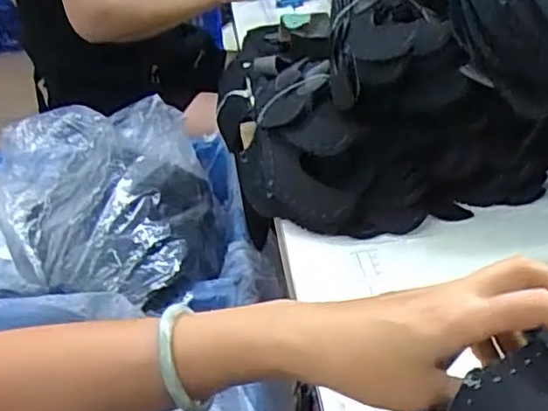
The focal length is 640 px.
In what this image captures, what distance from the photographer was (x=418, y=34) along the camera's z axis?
1.655ft

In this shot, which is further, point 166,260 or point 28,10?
point 28,10

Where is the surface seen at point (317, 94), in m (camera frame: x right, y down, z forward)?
(0.040, -0.103, 0.592)

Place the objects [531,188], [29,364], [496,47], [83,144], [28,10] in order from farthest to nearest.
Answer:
[28,10]
[83,144]
[531,188]
[496,47]
[29,364]

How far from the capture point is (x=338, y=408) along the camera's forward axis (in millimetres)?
382

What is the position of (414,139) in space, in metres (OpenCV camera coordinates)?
(0.117, -0.055, 0.530)

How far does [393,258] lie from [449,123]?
0.388 feet

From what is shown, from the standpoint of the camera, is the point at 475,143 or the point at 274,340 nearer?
the point at 274,340

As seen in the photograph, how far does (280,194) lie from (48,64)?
1012 mm

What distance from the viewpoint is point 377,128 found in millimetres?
531

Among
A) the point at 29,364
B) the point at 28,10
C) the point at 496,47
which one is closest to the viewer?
the point at 29,364

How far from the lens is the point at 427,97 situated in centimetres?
51.1

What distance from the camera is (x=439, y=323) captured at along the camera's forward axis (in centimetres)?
31.2

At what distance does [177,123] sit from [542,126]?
0.723 m

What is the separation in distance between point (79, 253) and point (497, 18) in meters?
0.545

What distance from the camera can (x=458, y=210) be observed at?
571mm

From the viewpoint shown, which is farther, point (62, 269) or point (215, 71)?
point (215, 71)

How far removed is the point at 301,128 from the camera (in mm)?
563

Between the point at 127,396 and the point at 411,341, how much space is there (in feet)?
0.539

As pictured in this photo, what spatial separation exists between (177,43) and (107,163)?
42.4 cm

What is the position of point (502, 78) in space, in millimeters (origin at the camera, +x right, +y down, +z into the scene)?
(178, -99, 499)

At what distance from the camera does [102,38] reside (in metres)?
1.129

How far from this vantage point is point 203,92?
4.165 ft
